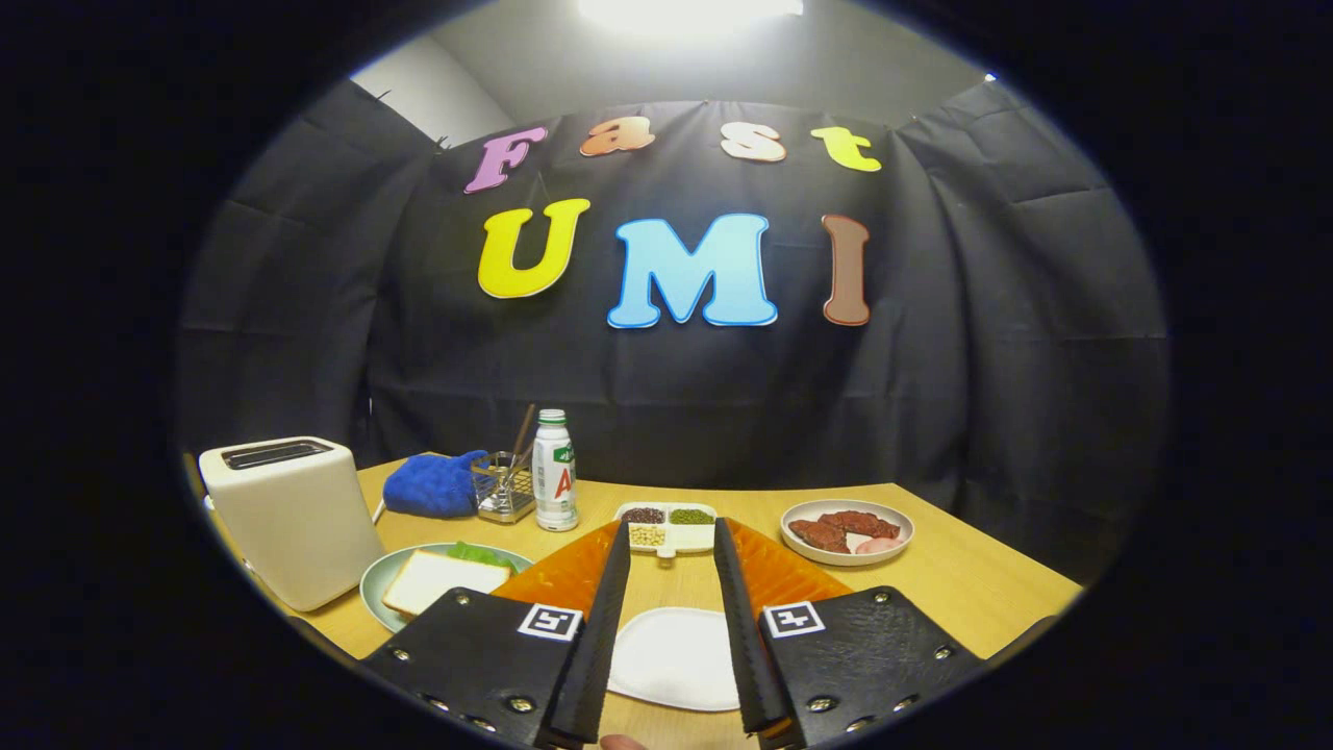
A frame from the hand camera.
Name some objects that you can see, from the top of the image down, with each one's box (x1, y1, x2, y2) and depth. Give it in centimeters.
1. blue letter M: [607, 214, 778, 328], 68.9 cm
2. white bottle: [532, 409, 578, 531], 44.5 cm
3. metal wire basket: [471, 449, 534, 512], 45.4 cm
4. blue cloth: [383, 450, 486, 518], 40.2 cm
5. white plate: [780, 499, 914, 567], 51.0 cm
6. white divided tray: [614, 502, 718, 558], 43.5 cm
7. red meat slice: [819, 510, 901, 539], 43.4 cm
8. red meat slice: [788, 520, 850, 554], 40.7 cm

